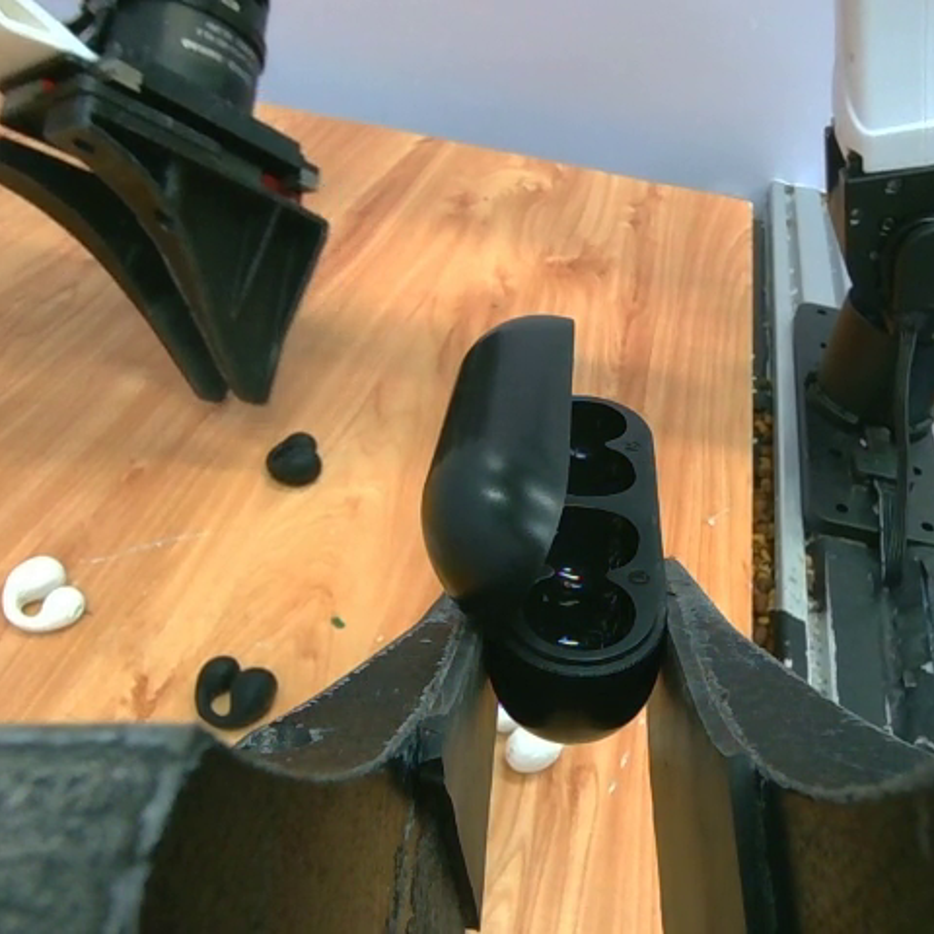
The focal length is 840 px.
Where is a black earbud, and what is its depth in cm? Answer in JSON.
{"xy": [248, 685], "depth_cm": 27.0}
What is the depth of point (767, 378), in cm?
49.8
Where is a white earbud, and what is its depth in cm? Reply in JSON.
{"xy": [35, 582], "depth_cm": 28.6}
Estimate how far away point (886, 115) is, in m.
0.328
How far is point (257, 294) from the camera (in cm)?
32.6
